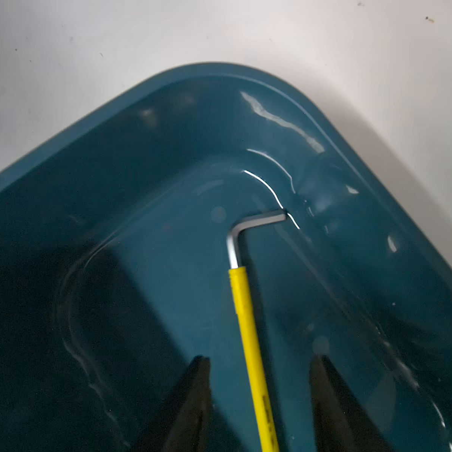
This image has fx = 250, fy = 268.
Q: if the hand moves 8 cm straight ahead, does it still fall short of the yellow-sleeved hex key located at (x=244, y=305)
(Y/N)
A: N
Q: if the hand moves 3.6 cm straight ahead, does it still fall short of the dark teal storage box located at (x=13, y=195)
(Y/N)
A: N
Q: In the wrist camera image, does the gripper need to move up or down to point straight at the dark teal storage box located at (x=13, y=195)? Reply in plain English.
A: Up, toward the dark teal storage box located at (x=13, y=195).
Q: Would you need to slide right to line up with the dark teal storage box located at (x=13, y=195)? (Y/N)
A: N
